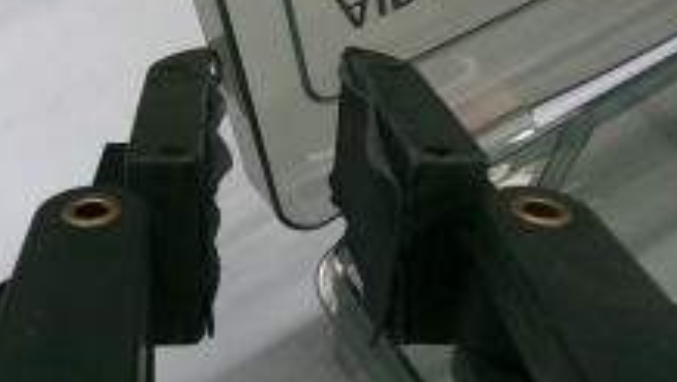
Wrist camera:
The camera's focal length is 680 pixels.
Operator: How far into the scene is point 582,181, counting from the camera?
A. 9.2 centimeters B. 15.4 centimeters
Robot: B. 15.4 centimeters
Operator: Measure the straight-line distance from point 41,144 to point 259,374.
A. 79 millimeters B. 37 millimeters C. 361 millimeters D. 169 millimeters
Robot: A. 79 millimeters
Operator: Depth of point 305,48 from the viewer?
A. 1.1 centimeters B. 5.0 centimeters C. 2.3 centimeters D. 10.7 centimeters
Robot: D. 10.7 centimeters
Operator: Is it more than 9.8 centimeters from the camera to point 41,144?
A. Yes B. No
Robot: A. Yes
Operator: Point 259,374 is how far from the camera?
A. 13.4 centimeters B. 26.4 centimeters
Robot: A. 13.4 centimeters
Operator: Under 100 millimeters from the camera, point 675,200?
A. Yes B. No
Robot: B. No
